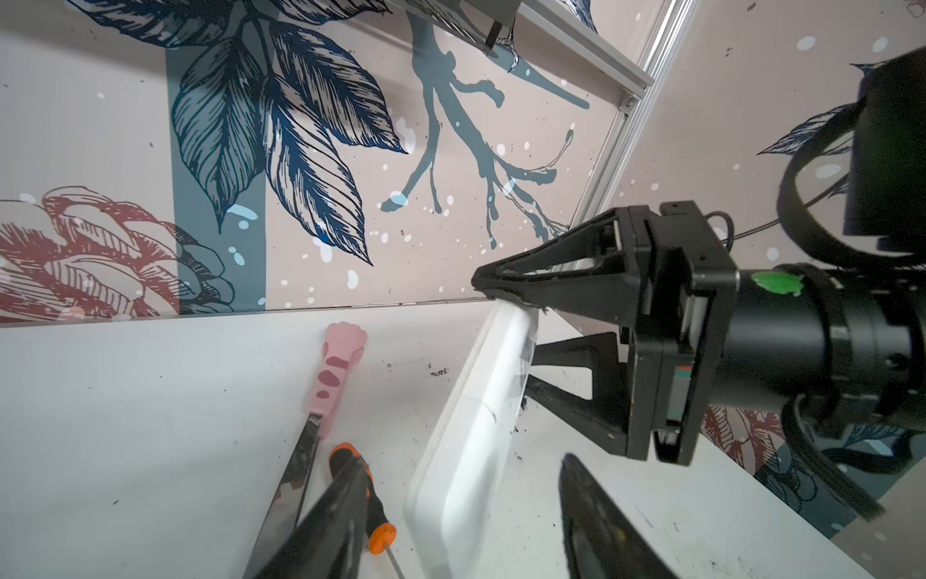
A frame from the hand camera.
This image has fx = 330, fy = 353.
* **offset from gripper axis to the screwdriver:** Left 53 millimetres, down 152 millimetres
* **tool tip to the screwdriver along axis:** 67 millimetres
